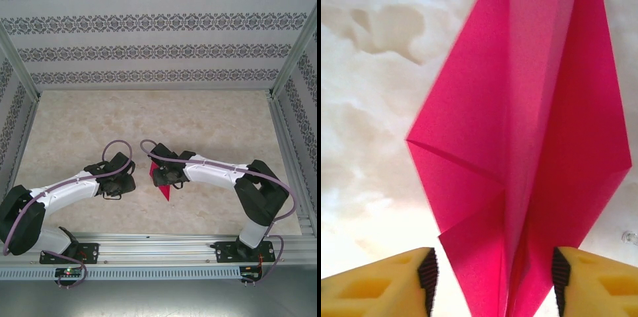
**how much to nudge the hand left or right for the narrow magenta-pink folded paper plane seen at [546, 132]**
2.5 cm right

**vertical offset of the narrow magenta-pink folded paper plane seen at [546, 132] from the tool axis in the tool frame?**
3.0 cm up

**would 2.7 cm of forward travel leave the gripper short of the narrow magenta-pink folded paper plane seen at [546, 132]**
yes

